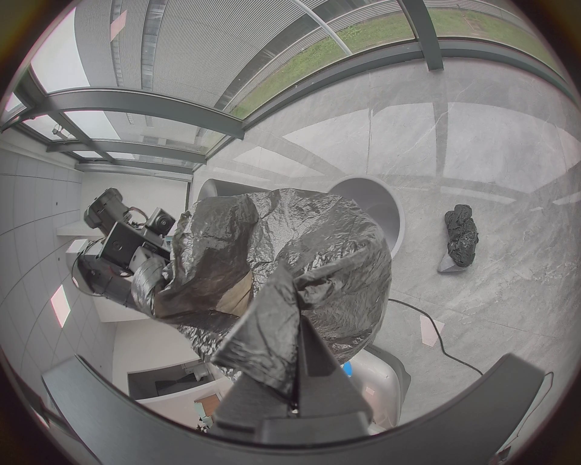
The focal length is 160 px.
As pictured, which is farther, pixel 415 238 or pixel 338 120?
pixel 338 120

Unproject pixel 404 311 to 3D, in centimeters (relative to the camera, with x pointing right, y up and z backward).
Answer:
(38.6, -26.5, -42.2)

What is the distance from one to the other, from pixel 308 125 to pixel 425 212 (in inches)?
27.72

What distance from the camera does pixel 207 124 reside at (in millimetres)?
1067

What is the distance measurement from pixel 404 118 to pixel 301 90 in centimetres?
62.5

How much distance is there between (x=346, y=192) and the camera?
0.401 meters

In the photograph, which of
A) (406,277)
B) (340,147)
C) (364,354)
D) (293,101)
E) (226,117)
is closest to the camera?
(364,354)

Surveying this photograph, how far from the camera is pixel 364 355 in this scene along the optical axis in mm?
324

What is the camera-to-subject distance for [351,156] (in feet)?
1.896

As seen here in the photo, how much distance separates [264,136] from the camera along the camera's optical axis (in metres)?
1.041

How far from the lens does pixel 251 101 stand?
95.5 cm

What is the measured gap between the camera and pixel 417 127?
37.8cm

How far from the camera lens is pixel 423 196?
0.393 m

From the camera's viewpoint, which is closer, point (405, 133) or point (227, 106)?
point (405, 133)

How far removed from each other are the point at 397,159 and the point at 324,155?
32.9 cm

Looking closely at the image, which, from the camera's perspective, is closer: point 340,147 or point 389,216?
point 389,216

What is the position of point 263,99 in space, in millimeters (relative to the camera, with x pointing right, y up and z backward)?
(-195, 980, -924)

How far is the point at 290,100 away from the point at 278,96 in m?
0.126

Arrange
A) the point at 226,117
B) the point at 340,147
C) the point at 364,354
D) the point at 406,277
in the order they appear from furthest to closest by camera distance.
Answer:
the point at 226,117, the point at 340,147, the point at 406,277, the point at 364,354

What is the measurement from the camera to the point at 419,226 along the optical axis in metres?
0.406

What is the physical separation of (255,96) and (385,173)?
1.056m

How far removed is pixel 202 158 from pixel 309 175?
7.692ft

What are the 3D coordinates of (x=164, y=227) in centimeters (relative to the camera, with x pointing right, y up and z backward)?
(-17.1, 0.8, -17.9)
